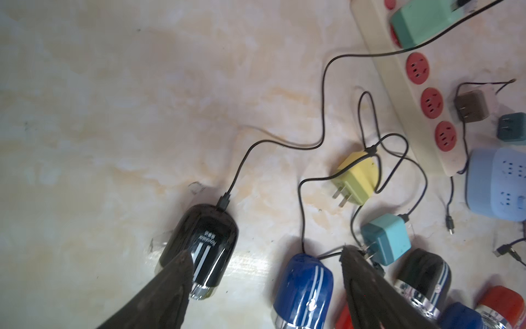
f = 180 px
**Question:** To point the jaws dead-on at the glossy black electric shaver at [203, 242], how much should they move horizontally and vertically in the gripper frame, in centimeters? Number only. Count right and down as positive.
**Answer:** -5.1, 4.0

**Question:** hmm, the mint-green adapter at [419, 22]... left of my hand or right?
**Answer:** right

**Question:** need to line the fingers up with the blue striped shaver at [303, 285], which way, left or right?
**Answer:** right

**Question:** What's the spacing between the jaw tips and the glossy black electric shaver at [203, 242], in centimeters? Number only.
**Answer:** 7.9

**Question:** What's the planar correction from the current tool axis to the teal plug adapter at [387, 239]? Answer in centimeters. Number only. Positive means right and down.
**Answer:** 14.3, 8.7

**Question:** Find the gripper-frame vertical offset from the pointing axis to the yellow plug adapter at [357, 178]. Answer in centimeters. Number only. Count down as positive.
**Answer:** 2.2

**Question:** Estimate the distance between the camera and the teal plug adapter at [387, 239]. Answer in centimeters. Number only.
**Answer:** 21.3

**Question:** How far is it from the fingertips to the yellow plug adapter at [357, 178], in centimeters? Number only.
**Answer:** 15.2

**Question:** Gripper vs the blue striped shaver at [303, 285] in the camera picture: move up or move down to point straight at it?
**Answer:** down

